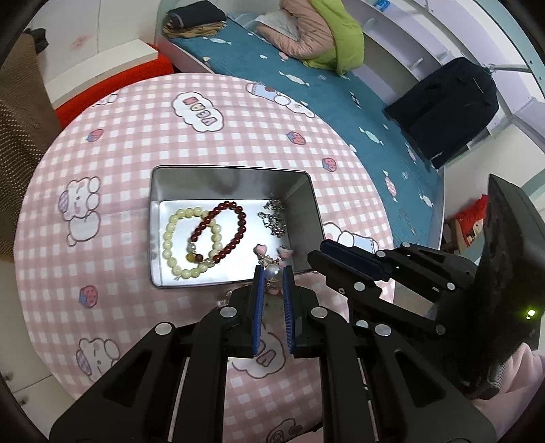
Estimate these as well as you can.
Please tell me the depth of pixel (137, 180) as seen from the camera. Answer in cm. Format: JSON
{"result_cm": 19.5}
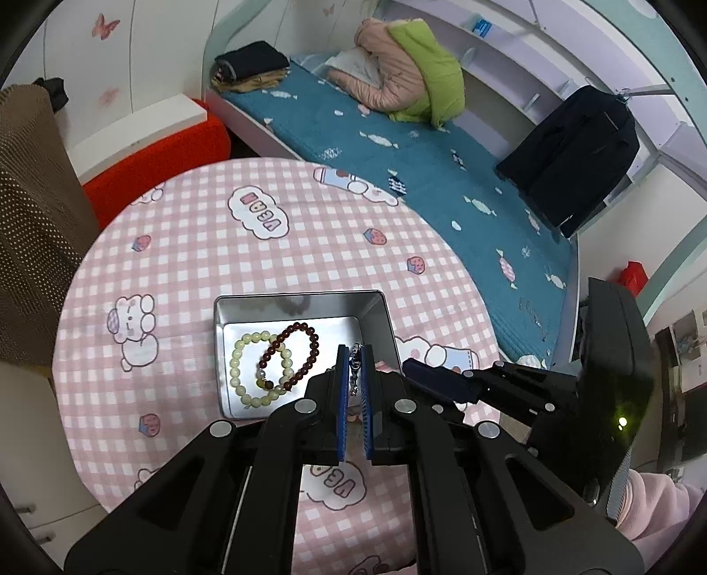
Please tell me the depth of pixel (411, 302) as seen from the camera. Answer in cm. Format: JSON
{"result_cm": 32.9}
